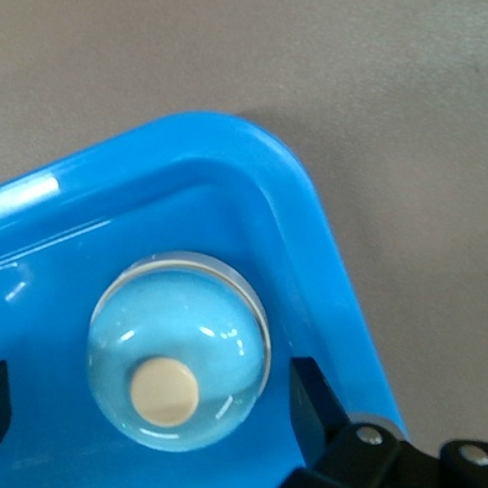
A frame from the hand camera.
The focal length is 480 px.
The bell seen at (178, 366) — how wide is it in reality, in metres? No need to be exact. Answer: about 0.06 metres
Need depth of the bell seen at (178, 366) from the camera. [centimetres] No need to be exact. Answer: about 14 centimetres
